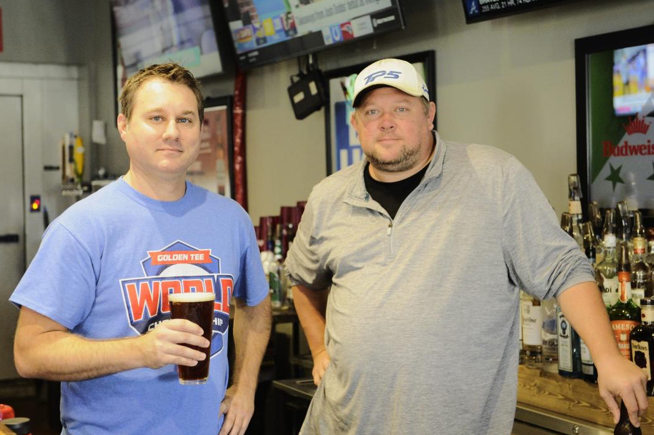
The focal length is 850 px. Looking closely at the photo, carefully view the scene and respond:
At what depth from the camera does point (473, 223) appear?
2127mm

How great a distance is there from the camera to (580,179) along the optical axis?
2894mm

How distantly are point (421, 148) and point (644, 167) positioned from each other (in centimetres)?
86

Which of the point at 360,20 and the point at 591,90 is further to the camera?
the point at 360,20

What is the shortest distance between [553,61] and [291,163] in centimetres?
194

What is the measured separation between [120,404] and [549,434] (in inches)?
50.5

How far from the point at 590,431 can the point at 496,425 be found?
336 mm

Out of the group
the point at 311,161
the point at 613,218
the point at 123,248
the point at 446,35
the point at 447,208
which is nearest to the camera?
the point at 123,248

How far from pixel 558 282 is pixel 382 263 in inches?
17.4

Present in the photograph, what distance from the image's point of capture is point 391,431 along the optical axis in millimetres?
2143

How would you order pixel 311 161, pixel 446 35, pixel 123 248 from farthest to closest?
pixel 311 161
pixel 446 35
pixel 123 248

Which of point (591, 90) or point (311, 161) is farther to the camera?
point (311, 161)

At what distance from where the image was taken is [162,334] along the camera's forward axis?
151 centimetres

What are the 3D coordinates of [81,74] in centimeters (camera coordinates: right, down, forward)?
(-201, -117, 700)

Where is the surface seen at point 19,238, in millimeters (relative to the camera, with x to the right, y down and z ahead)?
(-2435, 168, 6755)

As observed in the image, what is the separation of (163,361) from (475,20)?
6.81 feet

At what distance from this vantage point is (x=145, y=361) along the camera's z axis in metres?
1.54

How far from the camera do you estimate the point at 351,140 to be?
159 inches

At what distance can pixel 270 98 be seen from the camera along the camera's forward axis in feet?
15.9

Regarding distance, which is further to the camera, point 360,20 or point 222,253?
point 360,20

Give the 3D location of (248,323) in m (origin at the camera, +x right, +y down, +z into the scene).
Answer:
(-0.19, 0.26, 2.07)

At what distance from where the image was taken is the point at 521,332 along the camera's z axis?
105 inches

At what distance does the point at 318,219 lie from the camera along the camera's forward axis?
2416 millimetres
